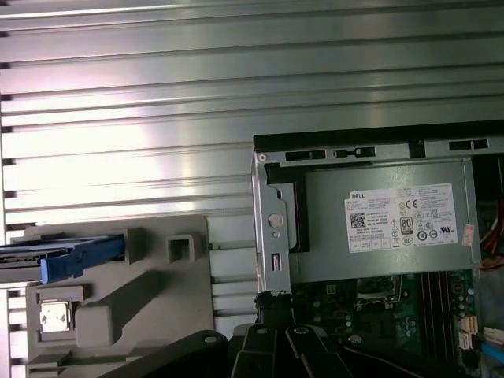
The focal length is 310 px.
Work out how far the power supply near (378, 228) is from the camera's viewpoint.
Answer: approximately 0.217 meters
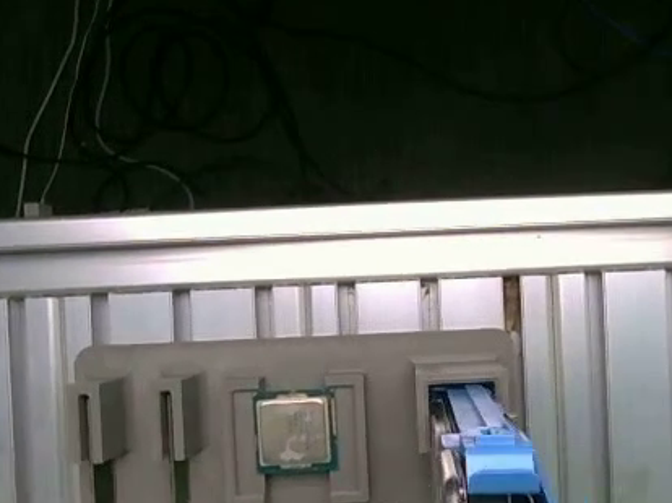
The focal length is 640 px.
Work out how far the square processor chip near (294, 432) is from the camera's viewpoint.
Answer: approximately 0.290 meters
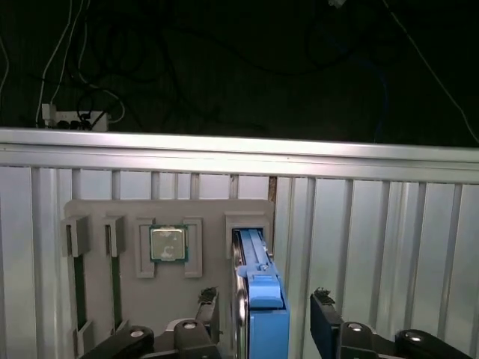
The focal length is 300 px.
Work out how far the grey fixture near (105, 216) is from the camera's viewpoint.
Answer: approximately 0.288 meters
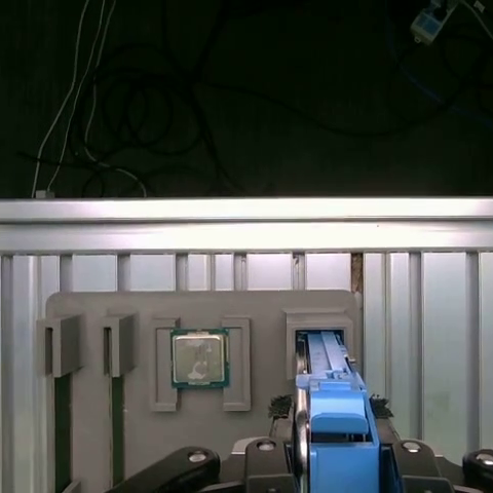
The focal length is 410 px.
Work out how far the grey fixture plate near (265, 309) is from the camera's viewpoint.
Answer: approximately 0.269 meters
